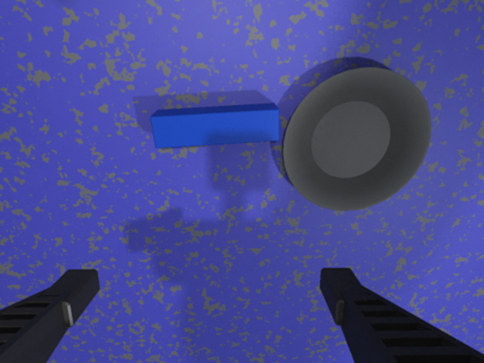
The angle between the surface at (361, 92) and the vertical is 62 deg.
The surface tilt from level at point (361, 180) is 27 deg.
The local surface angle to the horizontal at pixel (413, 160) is 30 deg.
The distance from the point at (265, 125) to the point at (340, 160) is 0.11 m.
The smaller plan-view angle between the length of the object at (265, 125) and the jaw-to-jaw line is 3 deg.
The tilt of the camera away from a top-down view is 24 deg.
